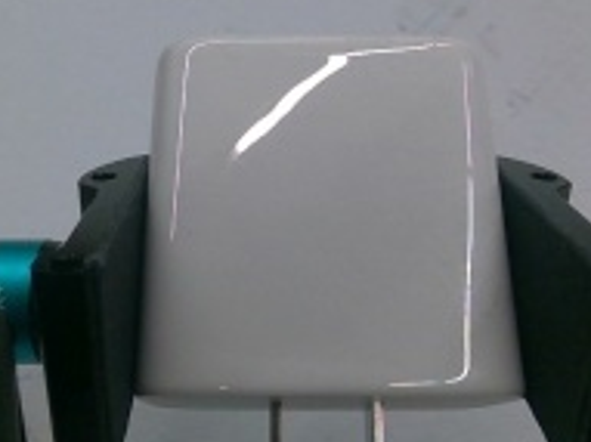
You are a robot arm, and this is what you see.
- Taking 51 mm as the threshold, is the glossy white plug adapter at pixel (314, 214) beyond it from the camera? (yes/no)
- Yes.
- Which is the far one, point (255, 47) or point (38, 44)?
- Point (38, 44), by depth.
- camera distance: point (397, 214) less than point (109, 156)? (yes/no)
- Yes.
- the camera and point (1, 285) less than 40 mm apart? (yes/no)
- No.
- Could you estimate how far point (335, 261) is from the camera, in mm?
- It's roughly 90 mm from the lens.
